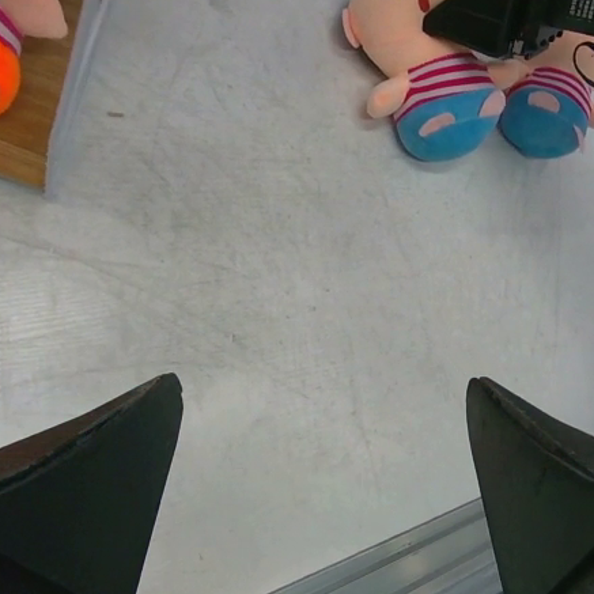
If I slice the image with a vertical cut through the gripper, which piece, right or left, would contain the peach-skinned stuffed toy at (445, 101)?
right
Suppose a hand presses on the camera-view right side of the peach-skinned stuffed toy at (445, 101) and shoves it sideways; will the peach-skinned stuffed toy at (445, 101) go toward the gripper or away from the gripper?
toward the gripper
